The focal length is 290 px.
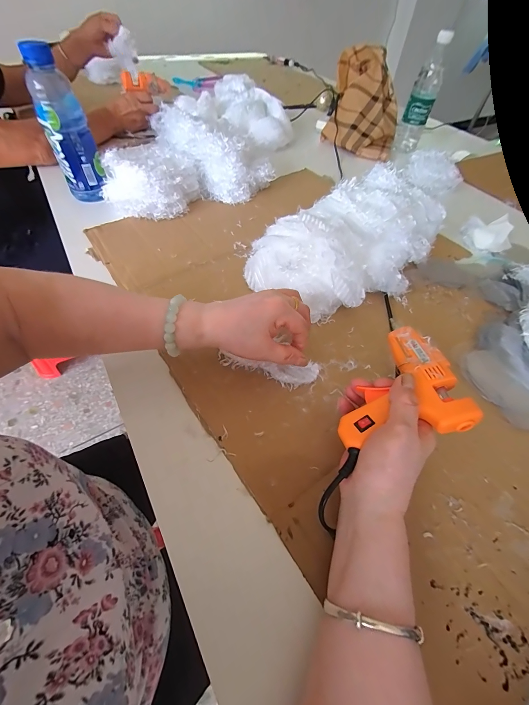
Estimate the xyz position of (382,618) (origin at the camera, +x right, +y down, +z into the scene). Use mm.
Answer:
(72, 163, 178)

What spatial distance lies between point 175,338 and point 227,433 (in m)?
0.111

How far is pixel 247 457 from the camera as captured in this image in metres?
0.289

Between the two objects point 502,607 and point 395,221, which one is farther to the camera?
point 395,221

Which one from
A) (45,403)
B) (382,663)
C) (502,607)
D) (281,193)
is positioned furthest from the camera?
(45,403)

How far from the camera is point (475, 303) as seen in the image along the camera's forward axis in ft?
1.471

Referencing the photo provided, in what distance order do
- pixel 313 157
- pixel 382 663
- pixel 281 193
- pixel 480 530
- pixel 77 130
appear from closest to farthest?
pixel 382 663, pixel 480 530, pixel 77 130, pixel 281 193, pixel 313 157

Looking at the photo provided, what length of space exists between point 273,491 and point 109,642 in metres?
0.150

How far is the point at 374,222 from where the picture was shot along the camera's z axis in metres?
0.424

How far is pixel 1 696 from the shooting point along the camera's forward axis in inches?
6.02

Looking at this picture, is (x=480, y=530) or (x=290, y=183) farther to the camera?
(x=290, y=183)

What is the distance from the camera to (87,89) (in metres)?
1.071

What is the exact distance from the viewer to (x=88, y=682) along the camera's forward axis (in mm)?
170

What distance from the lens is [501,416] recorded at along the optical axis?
335mm

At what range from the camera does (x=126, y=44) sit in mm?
804

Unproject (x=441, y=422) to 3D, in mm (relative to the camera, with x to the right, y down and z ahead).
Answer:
(145, 57, 238)

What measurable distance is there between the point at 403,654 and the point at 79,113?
77.4 cm

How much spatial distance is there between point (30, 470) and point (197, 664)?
0.388 metres

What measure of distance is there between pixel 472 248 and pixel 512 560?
1.695 ft

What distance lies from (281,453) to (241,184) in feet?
1.732

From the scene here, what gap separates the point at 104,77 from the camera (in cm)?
116.2

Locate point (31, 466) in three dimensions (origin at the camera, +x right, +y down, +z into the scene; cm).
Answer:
(-16.8, 8.2, 20.9)

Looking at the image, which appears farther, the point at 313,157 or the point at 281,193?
the point at 313,157
